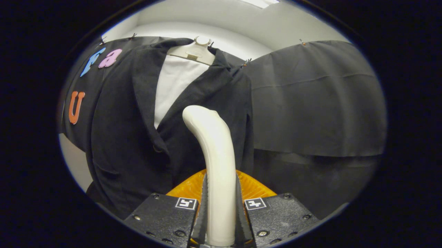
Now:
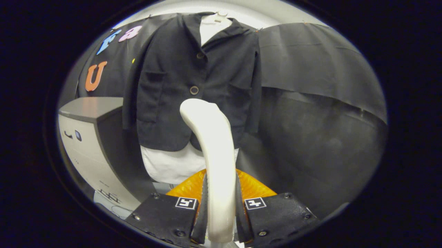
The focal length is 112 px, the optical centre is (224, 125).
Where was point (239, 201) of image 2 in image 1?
on the gripper
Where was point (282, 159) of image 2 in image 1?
hidden
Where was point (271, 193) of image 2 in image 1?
on the gripper
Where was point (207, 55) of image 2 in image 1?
hidden
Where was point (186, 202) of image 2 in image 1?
on the gripper
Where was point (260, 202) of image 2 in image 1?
on the gripper
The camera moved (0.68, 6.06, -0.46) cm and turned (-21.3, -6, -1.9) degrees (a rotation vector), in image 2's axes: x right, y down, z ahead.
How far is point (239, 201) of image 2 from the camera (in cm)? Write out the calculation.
Same point in image 1: it moves with the camera, so can't triangulate
Estimated depth ≈ 6.7 cm
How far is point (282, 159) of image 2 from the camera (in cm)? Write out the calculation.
Same point in image 1: hidden, so can't triangulate
Estimated depth ≈ 43.9 cm
